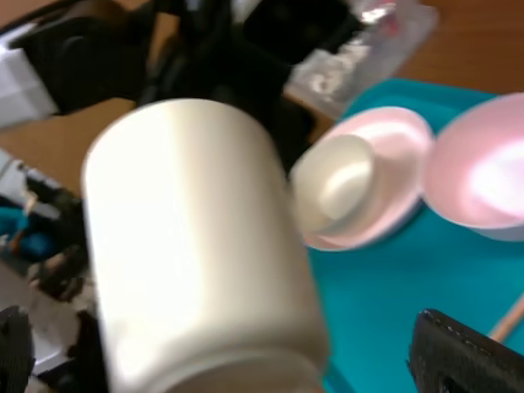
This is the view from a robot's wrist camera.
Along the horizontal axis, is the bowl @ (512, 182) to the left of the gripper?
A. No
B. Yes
A. No

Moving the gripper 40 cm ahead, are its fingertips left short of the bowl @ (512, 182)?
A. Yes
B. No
B. No

